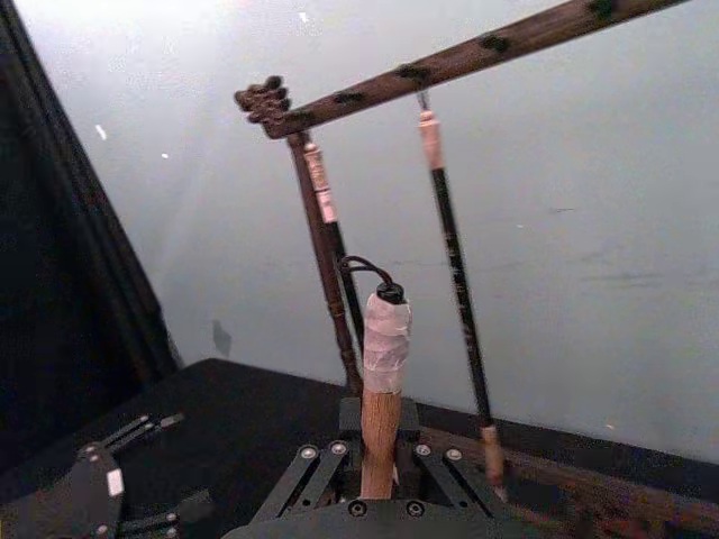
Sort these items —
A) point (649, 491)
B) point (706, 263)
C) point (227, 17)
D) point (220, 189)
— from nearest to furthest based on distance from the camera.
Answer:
point (649, 491)
point (706, 263)
point (227, 17)
point (220, 189)

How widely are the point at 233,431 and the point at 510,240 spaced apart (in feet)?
1.406

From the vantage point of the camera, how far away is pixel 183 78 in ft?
1.908

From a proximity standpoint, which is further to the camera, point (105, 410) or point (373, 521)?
point (105, 410)

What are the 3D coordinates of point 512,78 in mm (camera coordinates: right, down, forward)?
(120, -148, 340)

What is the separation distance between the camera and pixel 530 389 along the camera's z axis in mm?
436

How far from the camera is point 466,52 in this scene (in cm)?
19.5

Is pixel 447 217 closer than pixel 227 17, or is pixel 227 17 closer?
pixel 447 217

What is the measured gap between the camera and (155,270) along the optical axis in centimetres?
85.2

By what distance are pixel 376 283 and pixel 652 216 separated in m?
0.278

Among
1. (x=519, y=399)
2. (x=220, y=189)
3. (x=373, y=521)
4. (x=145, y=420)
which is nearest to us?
(x=373, y=521)

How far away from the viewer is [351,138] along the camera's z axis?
0.456m

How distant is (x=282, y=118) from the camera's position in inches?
11.36

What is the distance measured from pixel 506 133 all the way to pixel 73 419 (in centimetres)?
88.5

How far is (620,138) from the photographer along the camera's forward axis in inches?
12.22

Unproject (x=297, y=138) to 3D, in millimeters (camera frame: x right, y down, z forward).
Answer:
(-39, -85, 287)

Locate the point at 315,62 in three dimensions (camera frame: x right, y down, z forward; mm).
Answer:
(-42, -211, 447)

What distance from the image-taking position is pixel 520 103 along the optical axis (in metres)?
0.343

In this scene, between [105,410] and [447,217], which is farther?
[105,410]

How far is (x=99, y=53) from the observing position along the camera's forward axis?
681mm

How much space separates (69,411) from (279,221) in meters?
0.590

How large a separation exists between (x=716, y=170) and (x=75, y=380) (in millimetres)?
971

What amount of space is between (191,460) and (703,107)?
1.989ft
